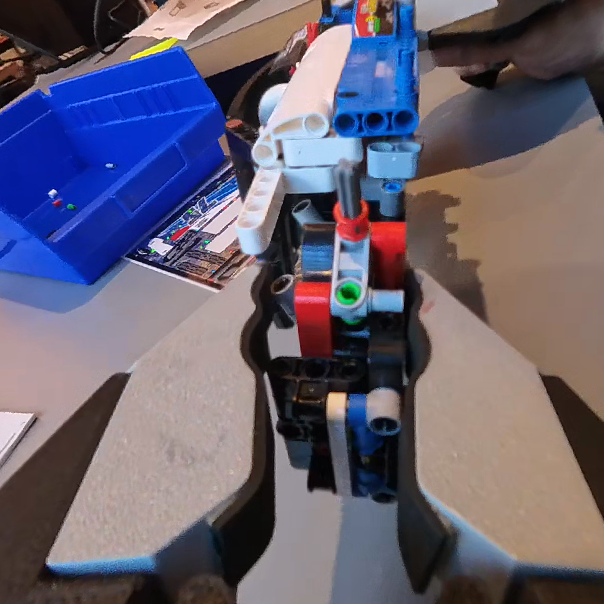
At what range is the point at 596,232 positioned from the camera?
0.771ft

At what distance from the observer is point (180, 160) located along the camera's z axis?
453 mm

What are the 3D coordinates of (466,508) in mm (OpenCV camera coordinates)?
(23, 29, 67)

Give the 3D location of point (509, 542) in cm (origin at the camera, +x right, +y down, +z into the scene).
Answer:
(2.7, 3.1, 6.2)

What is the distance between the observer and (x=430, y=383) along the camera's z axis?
3.49 inches

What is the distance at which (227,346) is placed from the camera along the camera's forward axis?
3.99 inches

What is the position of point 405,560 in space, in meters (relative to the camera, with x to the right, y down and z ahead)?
(0.017, 0.041, 0.077)

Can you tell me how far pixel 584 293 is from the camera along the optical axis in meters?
0.211

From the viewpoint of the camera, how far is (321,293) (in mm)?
112

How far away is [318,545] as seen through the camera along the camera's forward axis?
0.181 metres

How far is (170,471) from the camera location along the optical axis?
75 mm

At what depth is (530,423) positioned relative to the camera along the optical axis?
80 millimetres
